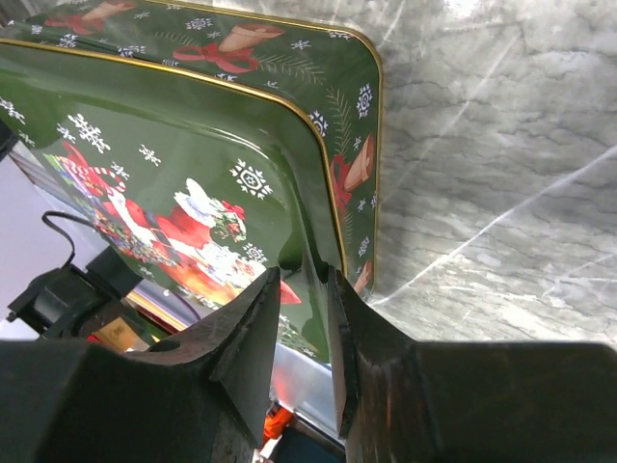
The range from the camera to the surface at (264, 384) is 11 cm.
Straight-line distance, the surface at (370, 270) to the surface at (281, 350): 32 cm.
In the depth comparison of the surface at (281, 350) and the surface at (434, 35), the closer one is the surface at (434, 35).
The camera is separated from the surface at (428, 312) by 23 cm.
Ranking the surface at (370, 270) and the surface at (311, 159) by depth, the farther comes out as the surface at (370, 270).
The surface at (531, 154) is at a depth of 12 cm.
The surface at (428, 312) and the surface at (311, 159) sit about 15 cm from each other.
